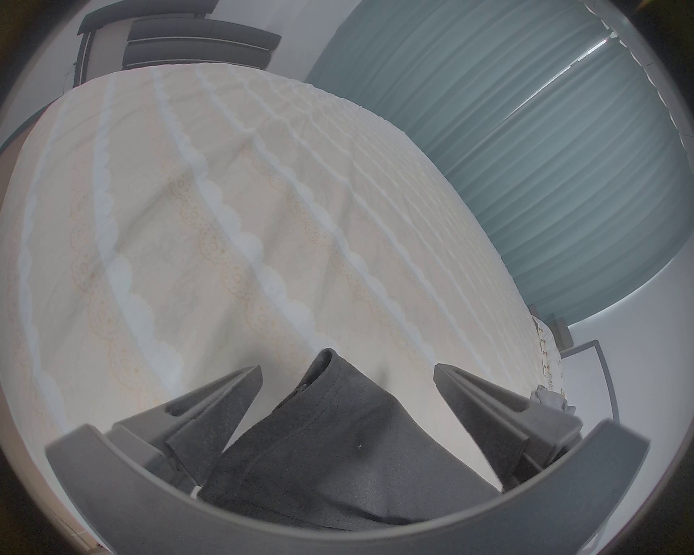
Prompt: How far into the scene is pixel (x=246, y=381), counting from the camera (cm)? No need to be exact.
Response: Approximately 7 centimeters

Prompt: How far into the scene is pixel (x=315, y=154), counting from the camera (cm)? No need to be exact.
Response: Approximately 22 centimeters

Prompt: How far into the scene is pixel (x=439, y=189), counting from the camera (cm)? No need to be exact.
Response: Approximately 56 centimeters

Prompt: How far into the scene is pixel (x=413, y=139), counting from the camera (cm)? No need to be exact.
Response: Approximately 117 centimeters

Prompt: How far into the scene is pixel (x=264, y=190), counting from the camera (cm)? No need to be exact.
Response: Approximately 14 centimeters

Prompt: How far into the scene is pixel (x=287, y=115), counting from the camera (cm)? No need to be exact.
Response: Approximately 23 centimeters

